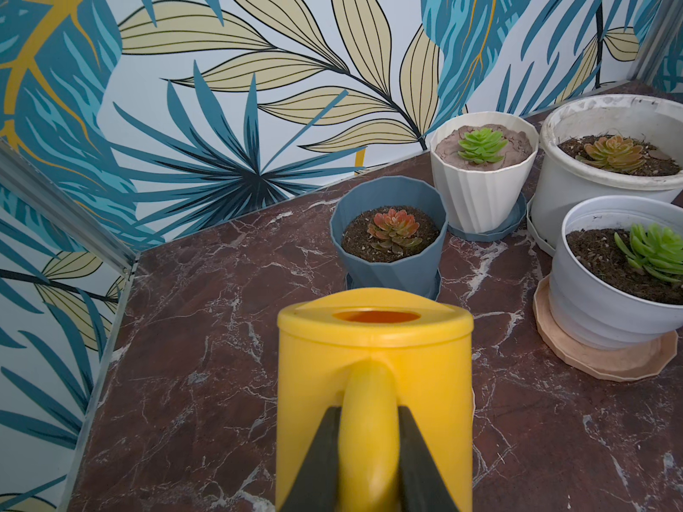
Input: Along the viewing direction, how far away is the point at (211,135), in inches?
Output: The depth is 20.2 in.
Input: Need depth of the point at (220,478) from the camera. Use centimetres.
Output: 32.7 cm from the camera.
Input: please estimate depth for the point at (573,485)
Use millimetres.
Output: Looks like 245 mm.
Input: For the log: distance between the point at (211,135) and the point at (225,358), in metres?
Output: It's about 0.347 m.
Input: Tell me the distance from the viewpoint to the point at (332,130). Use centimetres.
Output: Somewhere near 55.2 cm.
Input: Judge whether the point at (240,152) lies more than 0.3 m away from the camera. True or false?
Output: True.
